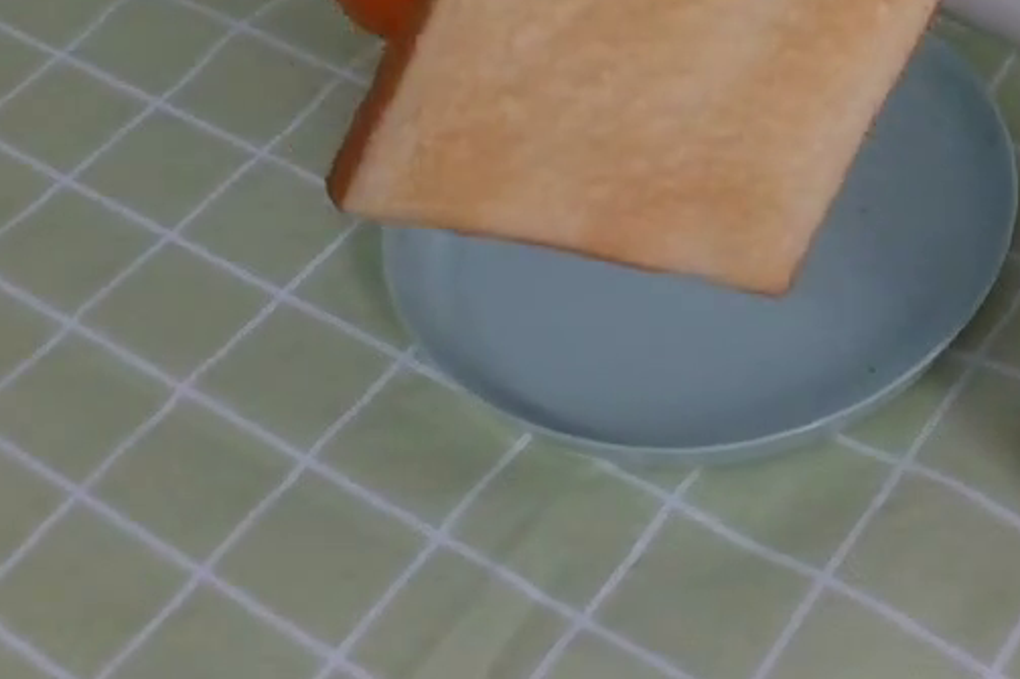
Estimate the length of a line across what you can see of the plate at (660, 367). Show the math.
Real size ~ 16.9 cm
Edge pixels: (461, 384), (1017, 186)
Size in the image = sqrt((1017 - 461)**2 + (384 - 186)**2) = 590 px
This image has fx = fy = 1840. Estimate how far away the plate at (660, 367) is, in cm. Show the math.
Depth = focal length * real size / size in the image = 1840 * 16.9 / 590 = 52.7 cm
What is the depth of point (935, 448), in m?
0.494
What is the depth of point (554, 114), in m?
0.374
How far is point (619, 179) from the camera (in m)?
0.388
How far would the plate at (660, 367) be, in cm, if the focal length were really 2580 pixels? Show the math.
Depth = focal length * real size / size in the image = 2580 * 16.9 / 590 = 73.9 cm
